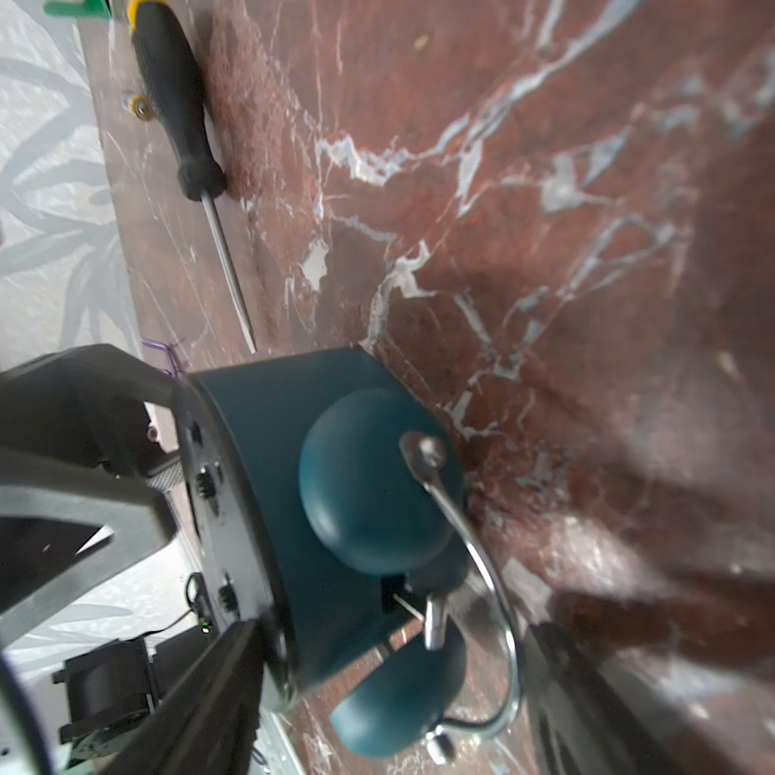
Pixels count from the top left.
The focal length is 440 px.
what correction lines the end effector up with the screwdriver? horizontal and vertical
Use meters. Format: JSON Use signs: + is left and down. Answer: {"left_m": 0.105, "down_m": -0.131}
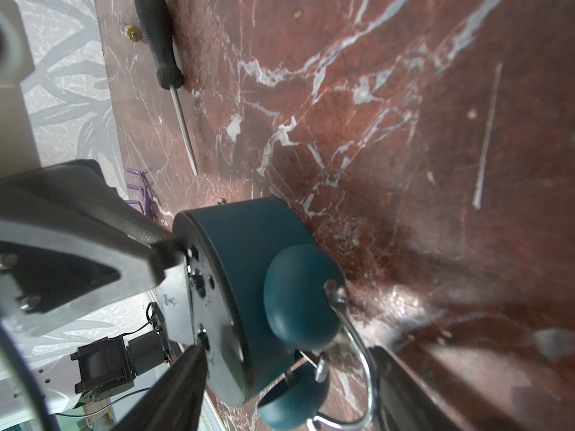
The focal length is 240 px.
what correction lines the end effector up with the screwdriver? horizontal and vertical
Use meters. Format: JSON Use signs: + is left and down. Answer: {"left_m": 0.107, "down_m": -0.138}
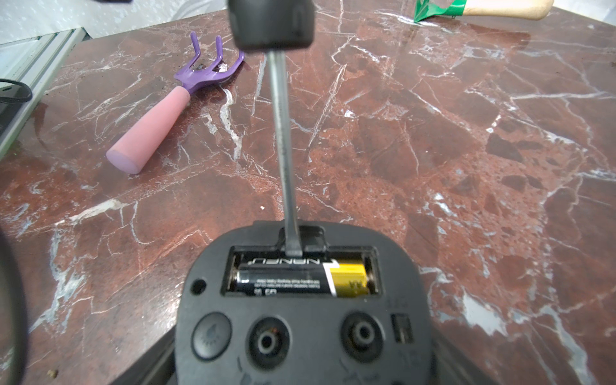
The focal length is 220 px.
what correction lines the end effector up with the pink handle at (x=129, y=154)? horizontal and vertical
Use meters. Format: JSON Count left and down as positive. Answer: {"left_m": 0.143, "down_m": -0.035}
